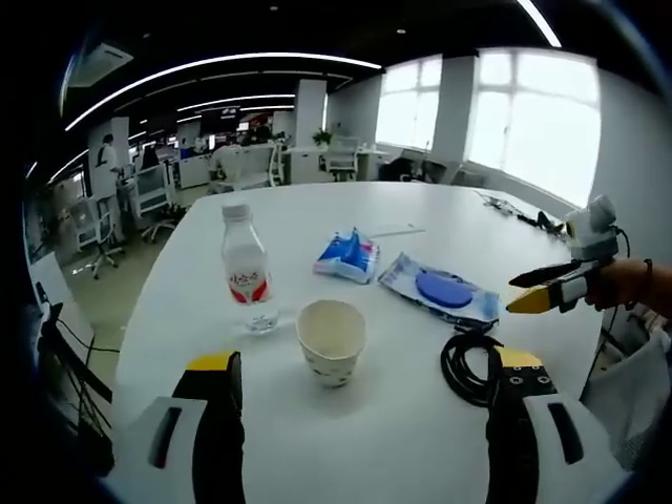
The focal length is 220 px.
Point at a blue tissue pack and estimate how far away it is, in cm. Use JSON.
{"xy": [351, 256], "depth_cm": 41.0}
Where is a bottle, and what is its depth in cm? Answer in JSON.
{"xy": [244, 252], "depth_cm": 20.7}
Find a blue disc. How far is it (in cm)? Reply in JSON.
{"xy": [439, 289], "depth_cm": 36.9}
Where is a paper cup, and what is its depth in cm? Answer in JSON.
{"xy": [330, 326], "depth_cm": 22.1}
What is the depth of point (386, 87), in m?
3.52
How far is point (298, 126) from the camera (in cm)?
471.5
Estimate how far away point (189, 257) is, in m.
0.40
